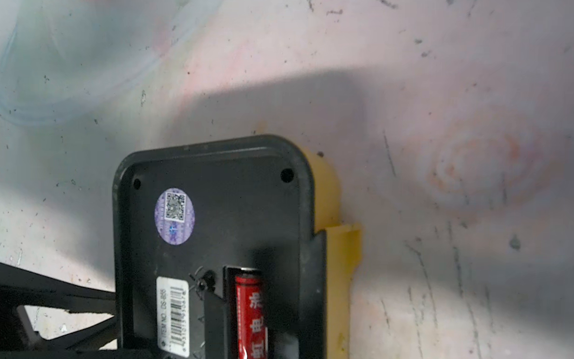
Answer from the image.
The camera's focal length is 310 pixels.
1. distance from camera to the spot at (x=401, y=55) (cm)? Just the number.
14.0
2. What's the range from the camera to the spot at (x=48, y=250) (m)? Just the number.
0.225
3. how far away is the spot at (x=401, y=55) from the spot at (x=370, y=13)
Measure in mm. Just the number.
22
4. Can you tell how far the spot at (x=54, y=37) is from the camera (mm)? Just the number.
230
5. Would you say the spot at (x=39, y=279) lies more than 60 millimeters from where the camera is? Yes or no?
Yes.
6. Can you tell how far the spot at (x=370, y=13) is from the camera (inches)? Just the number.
5.7
